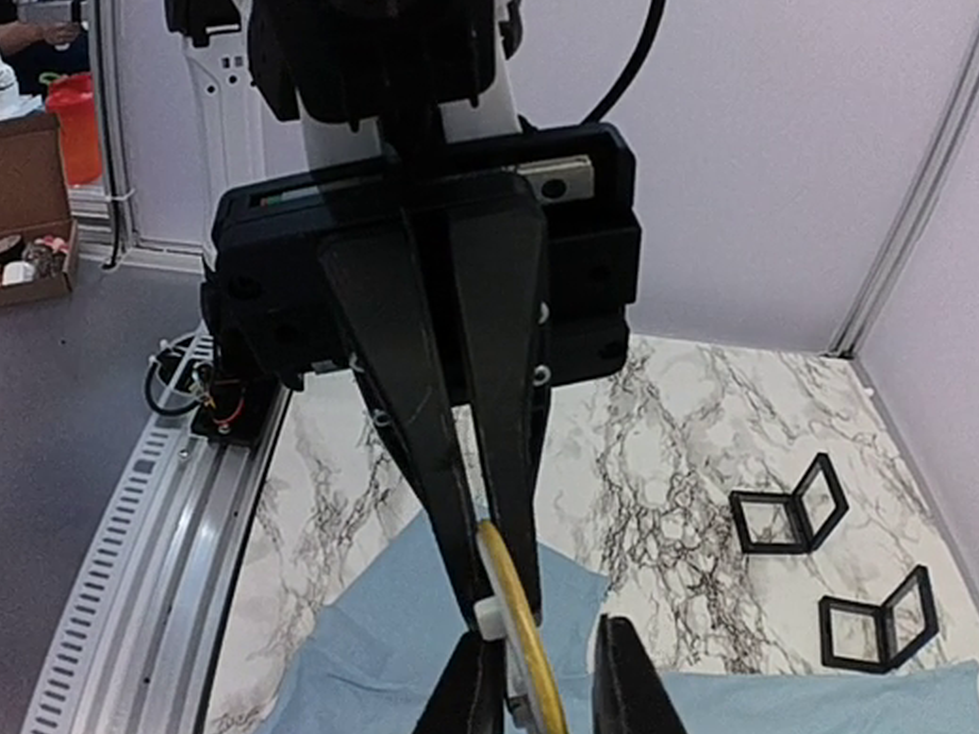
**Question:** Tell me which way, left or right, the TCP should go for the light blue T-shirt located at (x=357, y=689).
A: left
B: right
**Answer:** A: left

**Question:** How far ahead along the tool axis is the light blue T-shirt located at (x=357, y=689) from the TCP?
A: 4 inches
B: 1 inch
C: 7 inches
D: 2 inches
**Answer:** C: 7 inches

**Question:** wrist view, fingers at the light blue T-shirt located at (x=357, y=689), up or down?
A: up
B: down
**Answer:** B: down

